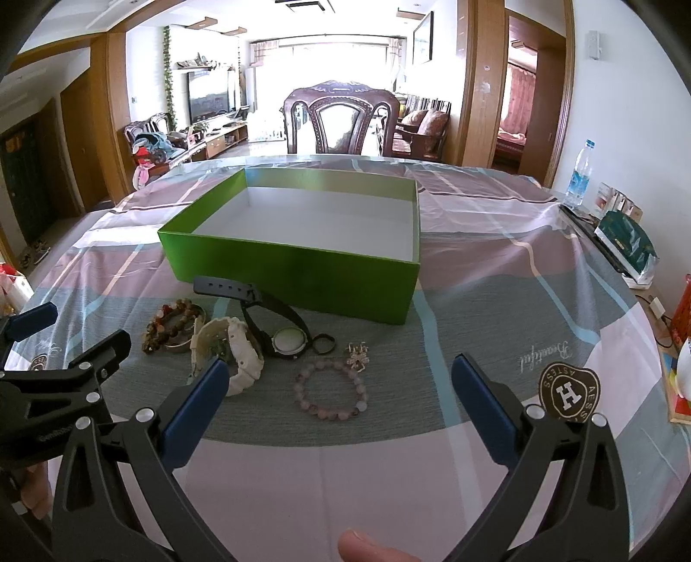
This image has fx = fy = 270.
Quick one: the spot at <286, 82> or the spot at <544, 225>, which is farther out from the camera? Return JSON.
Answer:
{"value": "spot at <286, 82>"}
Kindly provide the distance between the spot at <544, 225> and the spot at <286, 82>. Measure in centimetres. Return JSON.
Answer:
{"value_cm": 568.2}
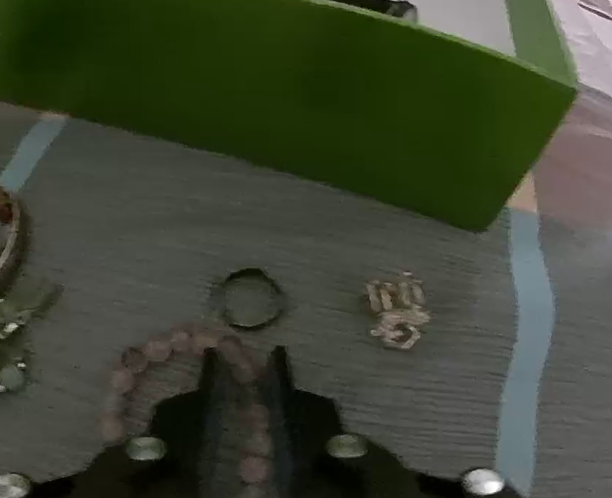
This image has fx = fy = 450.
Quick one: the spot at <186, 82> or the spot at <128, 434>, which is farther out from the camera? Return JSON.
Answer:
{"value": "spot at <186, 82>"}
Kindly provide the distance between the spot at <214, 41> and the spot at <479, 225>. Measure in centimetres. Return JSON.
Answer:
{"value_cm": 11.1}
